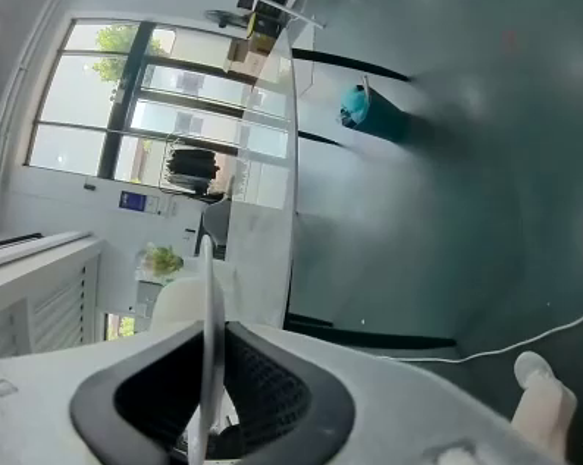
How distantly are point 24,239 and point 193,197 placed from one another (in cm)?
303.2

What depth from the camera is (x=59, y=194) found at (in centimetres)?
236.7

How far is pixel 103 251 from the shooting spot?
2.839m

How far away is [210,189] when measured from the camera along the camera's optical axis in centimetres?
364.7

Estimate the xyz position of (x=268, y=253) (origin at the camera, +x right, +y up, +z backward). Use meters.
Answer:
(-0.062, -0.056, -0.605)

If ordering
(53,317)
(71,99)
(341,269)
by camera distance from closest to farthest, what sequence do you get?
(341,269)
(53,317)
(71,99)

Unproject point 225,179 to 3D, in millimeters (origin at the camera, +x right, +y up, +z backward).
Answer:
(-1183, 980, -3886)

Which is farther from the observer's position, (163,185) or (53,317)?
(163,185)

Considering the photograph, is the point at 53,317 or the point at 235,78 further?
the point at 235,78

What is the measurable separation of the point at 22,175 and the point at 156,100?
2.954m

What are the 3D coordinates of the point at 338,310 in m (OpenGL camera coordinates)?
(0.290, -0.457, -1.345)

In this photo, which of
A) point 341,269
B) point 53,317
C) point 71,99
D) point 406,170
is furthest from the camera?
point 71,99

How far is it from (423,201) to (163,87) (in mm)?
4375

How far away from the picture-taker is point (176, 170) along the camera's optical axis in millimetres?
2990

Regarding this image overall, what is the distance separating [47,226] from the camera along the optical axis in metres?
2.326

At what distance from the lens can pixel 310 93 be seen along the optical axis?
6.369 ft

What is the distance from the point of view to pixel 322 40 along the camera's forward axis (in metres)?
1.806

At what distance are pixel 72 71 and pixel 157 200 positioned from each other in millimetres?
3383

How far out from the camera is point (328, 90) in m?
1.703

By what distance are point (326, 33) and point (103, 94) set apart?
12.914 ft

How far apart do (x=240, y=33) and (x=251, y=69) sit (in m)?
0.938

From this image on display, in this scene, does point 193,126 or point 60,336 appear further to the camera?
point 193,126

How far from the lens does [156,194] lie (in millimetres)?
3109
